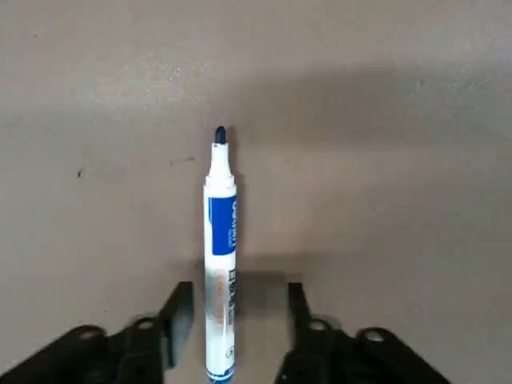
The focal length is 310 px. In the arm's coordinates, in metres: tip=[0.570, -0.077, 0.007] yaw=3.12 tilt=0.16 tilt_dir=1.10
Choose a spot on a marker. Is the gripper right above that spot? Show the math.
Marker: pixel (222, 257)
Going straight down, the gripper lands at: (243, 287)
Error right in the image ≈ -0.008 m
Error up in the image ≈ 0.025 m
Image right, in the arm's axes = (cos(yaw), sin(yaw)) = (cos(3.12), sin(3.12)) = (-1.000, 0.022)
Image up, in the arm's axes = (-sin(yaw), cos(yaw)) = (-0.022, -1.000)
Move = error right * image right + error up * image up = -0.008 * (-1.000, 0.022) + 0.025 * (-0.022, -1.000) = (0.007, -0.025) m
New position = tip + move = (0.570, -0.077) + (0.007, -0.025) = (0.577, -0.102) m
Length of the move = sqrt(0.007^2 + (-0.025)^2) = 0.026 m
Lined up (within 0.02 m)? 0.026 >= 0.02, so no
